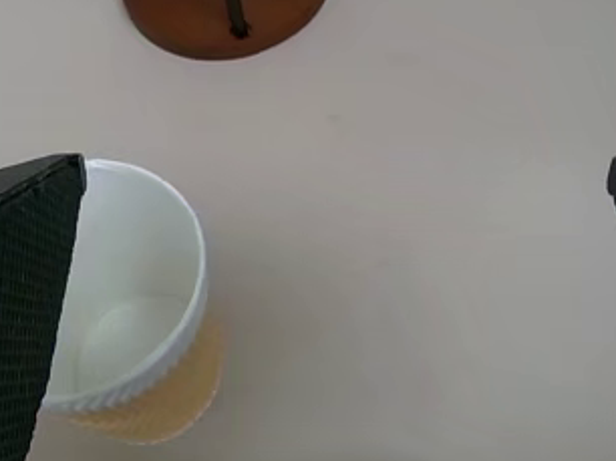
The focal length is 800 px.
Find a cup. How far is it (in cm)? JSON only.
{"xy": [154, 377], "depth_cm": 20.8}
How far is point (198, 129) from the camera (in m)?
0.35
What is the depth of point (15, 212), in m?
0.08
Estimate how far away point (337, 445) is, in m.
0.27
